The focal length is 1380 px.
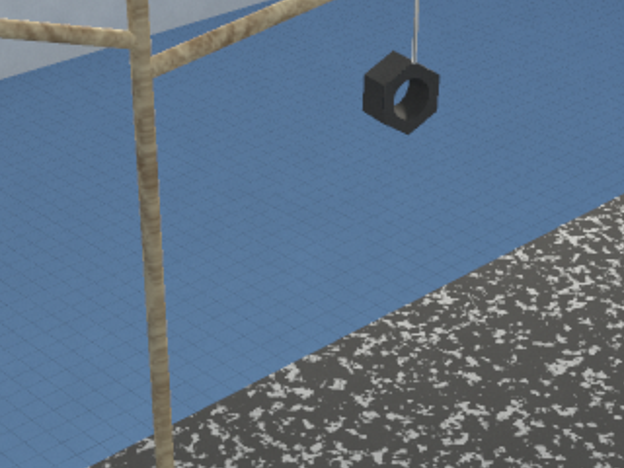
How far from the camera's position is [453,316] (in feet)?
3.880

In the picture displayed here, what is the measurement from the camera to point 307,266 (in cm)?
276.9

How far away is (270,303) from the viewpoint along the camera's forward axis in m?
2.642

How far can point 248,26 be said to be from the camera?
0.701 metres

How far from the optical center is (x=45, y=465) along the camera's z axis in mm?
2195

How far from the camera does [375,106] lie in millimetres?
783

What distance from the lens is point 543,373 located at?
3.632ft
